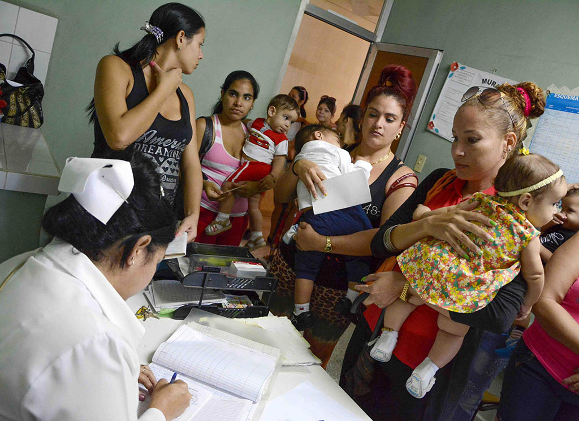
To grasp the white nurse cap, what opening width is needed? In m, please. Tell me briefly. The width of the white nurse cap is 0.12 m.
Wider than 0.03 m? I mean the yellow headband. no
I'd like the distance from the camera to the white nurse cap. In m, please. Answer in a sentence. By my estimate, the white nurse cap is 1.02 m from the camera.
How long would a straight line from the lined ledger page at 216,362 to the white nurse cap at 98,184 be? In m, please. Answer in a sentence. The real-world distance between the lined ledger page at 216,362 and the white nurse cap at 98,184 is approximately 0.50 m.
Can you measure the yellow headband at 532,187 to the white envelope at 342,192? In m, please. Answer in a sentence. The distance of the yellow headband at 532,187 from the white envelope at 342,192 is about 0.56 m.
